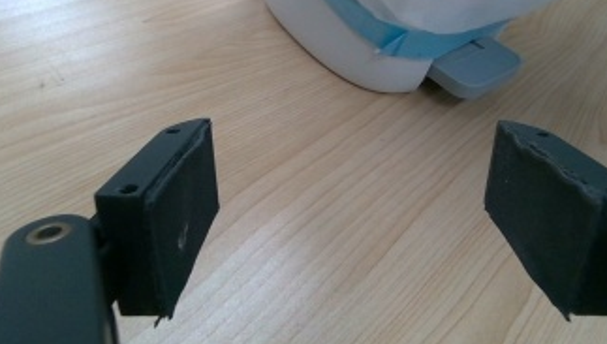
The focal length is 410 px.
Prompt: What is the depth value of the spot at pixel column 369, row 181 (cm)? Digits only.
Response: 23.4

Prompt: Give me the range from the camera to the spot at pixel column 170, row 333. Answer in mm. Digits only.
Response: 175

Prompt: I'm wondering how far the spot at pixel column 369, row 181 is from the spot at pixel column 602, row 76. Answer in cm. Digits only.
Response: 25.8

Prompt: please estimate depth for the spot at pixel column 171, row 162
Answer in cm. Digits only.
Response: 8.6

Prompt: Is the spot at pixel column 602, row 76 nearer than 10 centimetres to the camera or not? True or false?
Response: False.

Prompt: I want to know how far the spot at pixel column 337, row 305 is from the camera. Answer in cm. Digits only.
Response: 18.9

